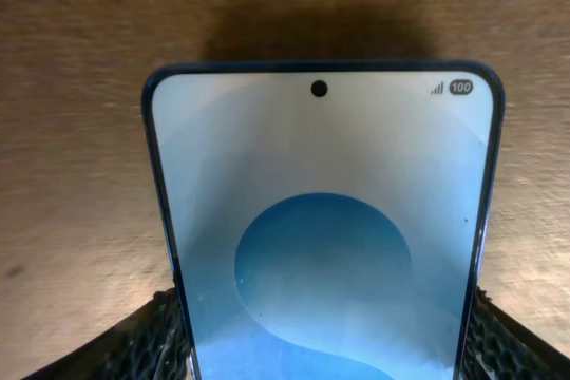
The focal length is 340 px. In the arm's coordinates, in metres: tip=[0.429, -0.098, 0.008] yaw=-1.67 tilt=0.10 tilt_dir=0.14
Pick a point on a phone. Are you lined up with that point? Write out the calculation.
Phone: at (324, 158)
Where the gripper would land: (329, 312)
Error right in the image ≈ 0.000 m
Error up in the image ≈ 0.045 m
Image right, in the arm's axes = (cos(yaw), sin(yaw)) = (cos(-1.67), sin(-1.67)) = (-0.099, -0.995)
Image up, in the arm's axes = (-sin(yaw), cos(yaw)) = (0.995, -0.099)
Move = error right · image right + error up · image up = 0.000 · (-0.099, -0.995) + 0.045 · (0.995, -0.099) = (0.045, -0.004) m
Target = tip + move = (0.429, -0.098) + (0.045, -0.004) = (0.474, -0.102) m
Distance to move = √(0.045² + (-0.004)²) = 0.045 m
Lined up (within 0.02 m)? 0.045 ≥ 0.02, so no
